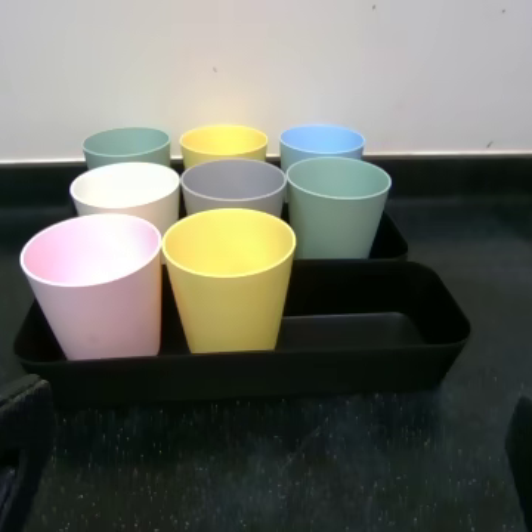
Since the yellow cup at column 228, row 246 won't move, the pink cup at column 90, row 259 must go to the right in the image to meet it.
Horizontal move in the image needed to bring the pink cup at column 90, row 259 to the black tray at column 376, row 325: right.
